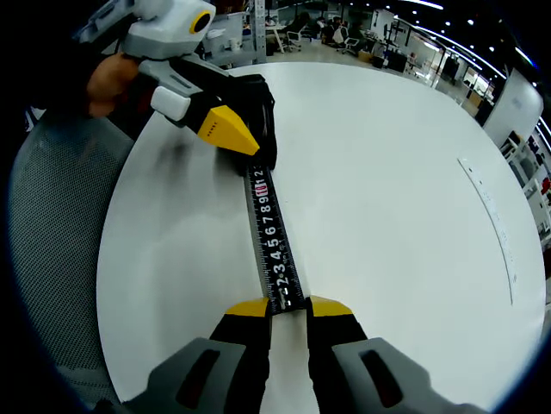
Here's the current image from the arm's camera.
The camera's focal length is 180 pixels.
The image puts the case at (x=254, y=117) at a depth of 14.0 centimeters.
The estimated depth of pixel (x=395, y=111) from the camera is 26.4 centimeters.
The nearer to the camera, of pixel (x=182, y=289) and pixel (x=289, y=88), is pixel (x=182, y=289).
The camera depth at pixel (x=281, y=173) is 18.0 centimeters.
